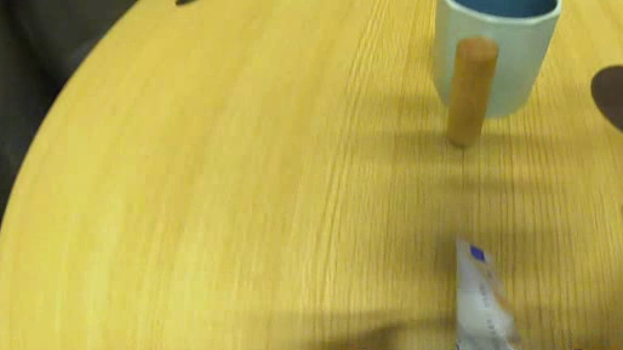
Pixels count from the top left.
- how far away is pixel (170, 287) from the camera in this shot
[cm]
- 22.2 centimeters
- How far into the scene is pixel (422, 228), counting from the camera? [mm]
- 197 millimeters
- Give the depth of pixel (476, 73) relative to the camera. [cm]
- 16.4 centimeters
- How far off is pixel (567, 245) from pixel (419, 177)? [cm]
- 9.4 centimeters
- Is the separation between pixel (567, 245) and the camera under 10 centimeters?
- no
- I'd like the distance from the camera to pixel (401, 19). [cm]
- 30.0 centimeters
